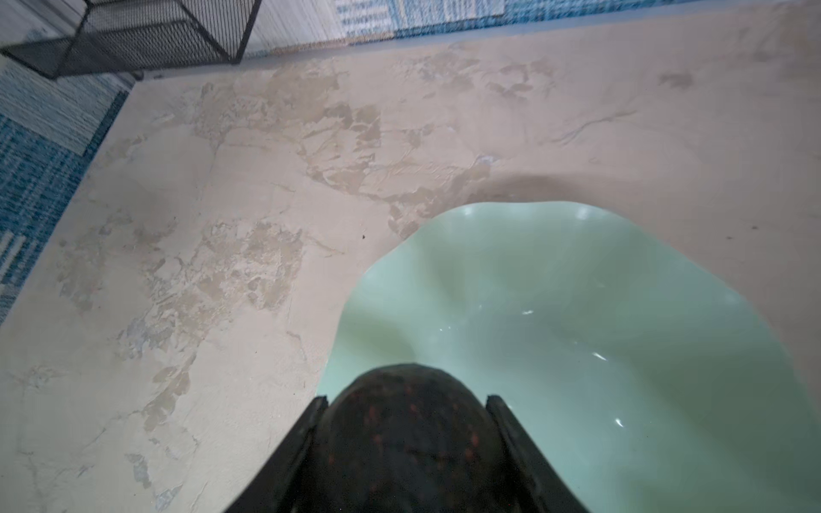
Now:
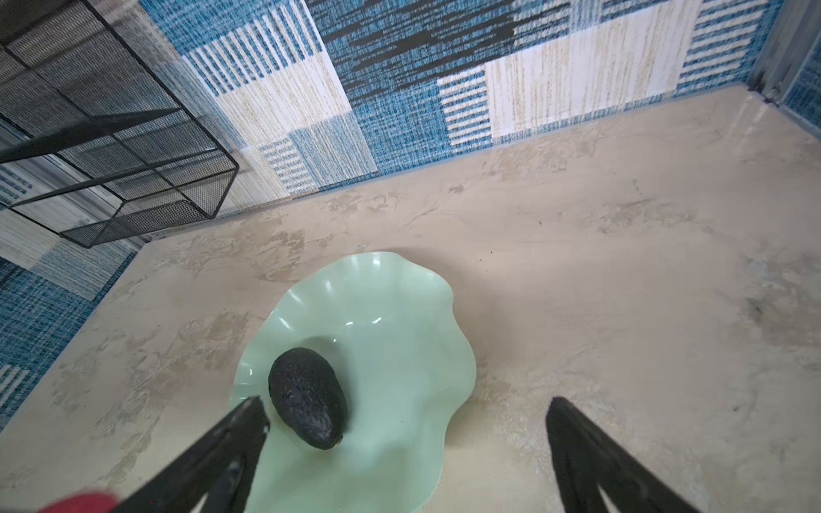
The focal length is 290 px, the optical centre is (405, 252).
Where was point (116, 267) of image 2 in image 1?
[104, 111]
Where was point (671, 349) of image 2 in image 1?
out of view
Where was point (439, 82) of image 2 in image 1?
out of view
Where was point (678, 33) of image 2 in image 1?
out of view
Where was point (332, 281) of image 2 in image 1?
[473, 239]
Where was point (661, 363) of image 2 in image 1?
out of view
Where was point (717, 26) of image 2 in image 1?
out of view
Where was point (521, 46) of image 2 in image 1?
out of view
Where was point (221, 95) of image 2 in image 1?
out of view
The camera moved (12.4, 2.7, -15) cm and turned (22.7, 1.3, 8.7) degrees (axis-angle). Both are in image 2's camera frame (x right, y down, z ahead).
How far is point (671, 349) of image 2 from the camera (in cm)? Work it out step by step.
Same point in image 1: out of view, so can't triangulate
Depth ≈ 23.3 cm
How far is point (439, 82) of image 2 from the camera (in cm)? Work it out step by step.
Same point in image 1: out of view, so can't triangulate
Depth ≈ 43.3 cm
